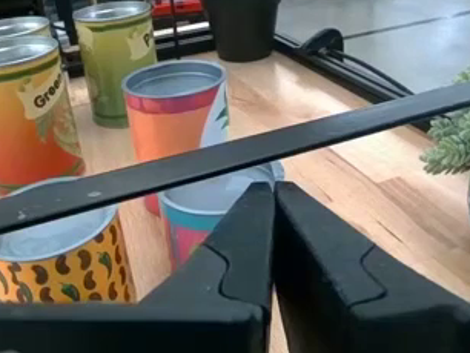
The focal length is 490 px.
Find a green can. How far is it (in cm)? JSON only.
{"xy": [115, 31], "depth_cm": 41.6}
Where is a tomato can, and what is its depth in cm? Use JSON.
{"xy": [9, 69], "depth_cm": 32.7}
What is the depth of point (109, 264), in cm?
22.7
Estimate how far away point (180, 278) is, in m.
0.06
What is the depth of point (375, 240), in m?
0.33
